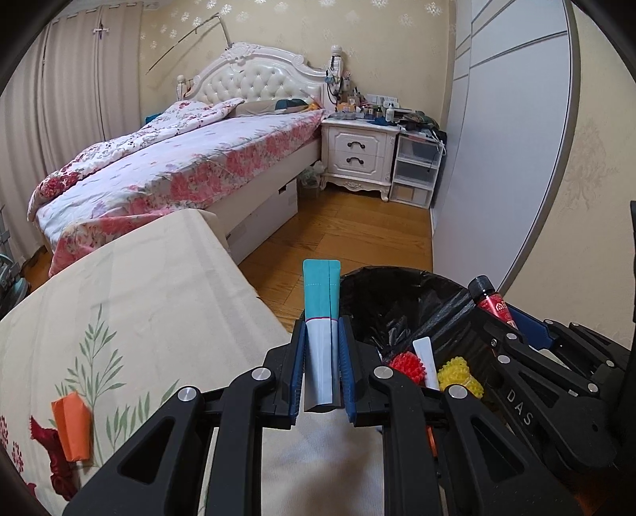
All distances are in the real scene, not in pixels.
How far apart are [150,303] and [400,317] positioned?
0.34 meters

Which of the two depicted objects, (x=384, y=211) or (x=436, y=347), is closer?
(x=436, y=347)

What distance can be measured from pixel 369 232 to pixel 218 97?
6.716 feet

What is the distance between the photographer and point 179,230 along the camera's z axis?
287 millimetres

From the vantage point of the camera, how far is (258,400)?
0.220 ft

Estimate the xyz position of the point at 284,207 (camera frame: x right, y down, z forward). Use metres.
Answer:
(-0.219, -0.348, 1.402)

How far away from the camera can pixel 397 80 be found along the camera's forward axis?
57.33 inches

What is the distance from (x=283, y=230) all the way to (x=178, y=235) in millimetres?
1155

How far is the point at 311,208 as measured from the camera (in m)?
1.62

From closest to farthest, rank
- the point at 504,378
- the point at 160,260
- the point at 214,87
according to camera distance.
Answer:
the point at 504,378 < the point at 160,260 < the point at 214,87

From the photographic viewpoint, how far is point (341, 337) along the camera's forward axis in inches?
4.25

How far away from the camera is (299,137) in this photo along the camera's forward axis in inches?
50.46

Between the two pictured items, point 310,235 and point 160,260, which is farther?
point 310,235

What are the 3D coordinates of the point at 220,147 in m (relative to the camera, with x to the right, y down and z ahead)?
(-0.385, -0.457, 0.793)

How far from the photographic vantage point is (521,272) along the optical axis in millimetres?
337

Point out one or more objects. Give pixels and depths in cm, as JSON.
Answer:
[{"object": "flat teal-and-white packet", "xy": [321, 318], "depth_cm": 12.3}]

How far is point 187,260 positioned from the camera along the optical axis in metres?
0.24

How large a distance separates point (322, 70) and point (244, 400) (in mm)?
2209
